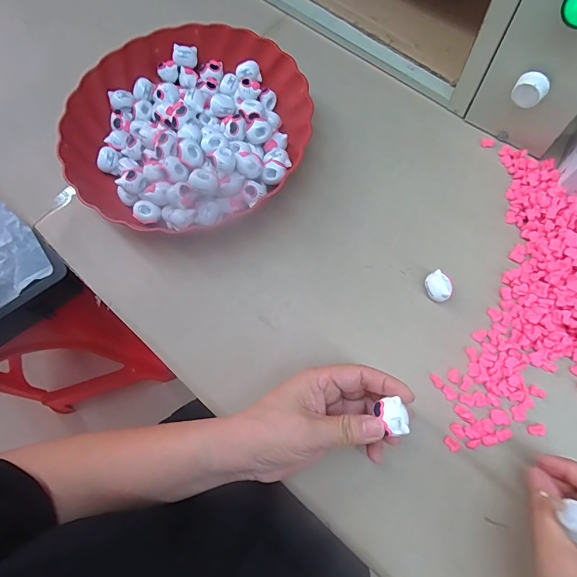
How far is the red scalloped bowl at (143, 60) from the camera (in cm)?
39.2
